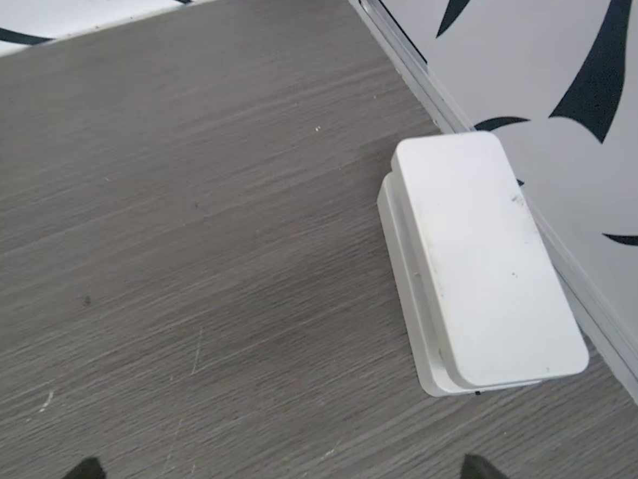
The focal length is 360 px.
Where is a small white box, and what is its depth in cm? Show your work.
Position in the image: (489, 321)
Endpoints: (448, 134), (508, 386)
Span in the image = sqrt((508 - 448)^2 + (386 - 134)^2) = 259 px
Actual span: about 14.7 cm
Distance from the camera = focal length * actual span / span in the image = 360 * 14.7 / 259 = 20.4 cm
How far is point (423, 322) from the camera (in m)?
0.216
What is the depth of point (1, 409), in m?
0.222
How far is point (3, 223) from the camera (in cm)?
27.2
